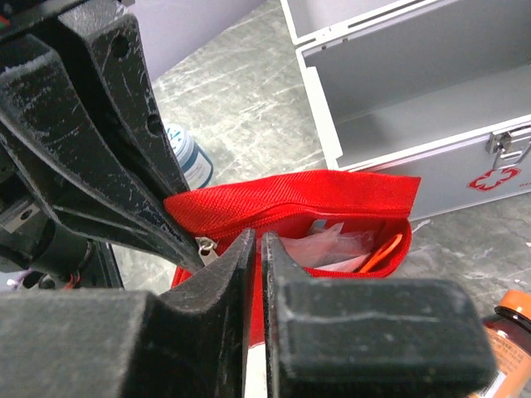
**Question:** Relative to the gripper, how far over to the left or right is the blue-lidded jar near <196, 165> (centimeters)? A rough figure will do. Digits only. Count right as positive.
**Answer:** -9

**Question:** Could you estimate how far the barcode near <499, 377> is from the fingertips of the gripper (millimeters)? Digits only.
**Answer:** 124

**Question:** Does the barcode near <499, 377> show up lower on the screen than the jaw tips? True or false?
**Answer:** true

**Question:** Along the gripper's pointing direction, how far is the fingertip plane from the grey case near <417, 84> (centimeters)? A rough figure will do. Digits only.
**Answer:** 25

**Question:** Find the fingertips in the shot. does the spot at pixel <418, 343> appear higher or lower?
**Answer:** lower

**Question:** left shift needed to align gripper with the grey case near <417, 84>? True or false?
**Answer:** false

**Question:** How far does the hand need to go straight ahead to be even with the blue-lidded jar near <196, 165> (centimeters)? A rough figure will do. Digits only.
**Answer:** 21

